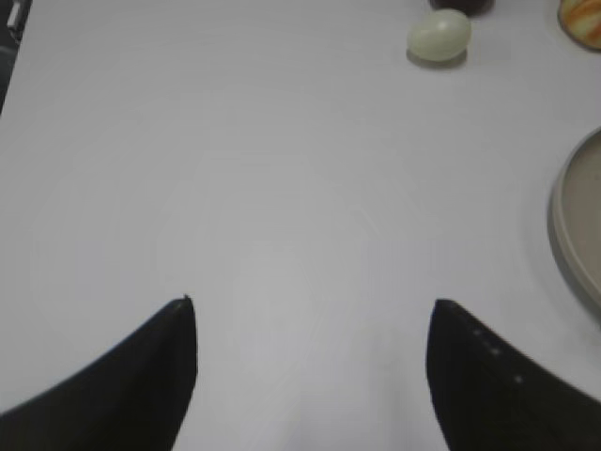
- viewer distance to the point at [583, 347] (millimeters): 332
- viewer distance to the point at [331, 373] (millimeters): 328
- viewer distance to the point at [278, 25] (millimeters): 479
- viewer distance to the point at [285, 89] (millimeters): 443
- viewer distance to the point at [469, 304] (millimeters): 347
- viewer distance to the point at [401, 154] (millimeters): 408
